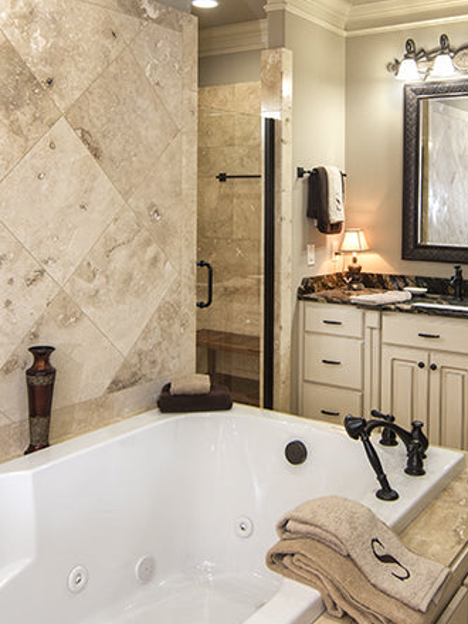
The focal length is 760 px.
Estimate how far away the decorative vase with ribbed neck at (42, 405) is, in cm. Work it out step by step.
Edges: (40, 345), (40, 450)
Physical size ≈ 35.2 cm
Apparent size = 450 - 345 = 105 px
Distance = focal length · physical size / apparent size = 760 · 35.2 / 105 = 254.8 cm
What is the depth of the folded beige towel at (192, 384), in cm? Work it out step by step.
Edges: (170, 384), (211, 383)
Physical size ≈ 16.7 cm
Apparent size = √((211 - 170)² + (384 - 383)²) = 41 px
Distance = focal length · physical size / apparent size = 760 · 16.7 / 41 = 309.6 cm
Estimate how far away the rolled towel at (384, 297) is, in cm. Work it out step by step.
Edges: (350, 301), (411, 296)
Physical size ≈ 34.7 cm
Apparent size = √((411 - 350)² + (301 - 296)²) = 61 px
Distance = focal length · physical size / apparent size = 760 · 34.7 / 61 = 432.3 cm
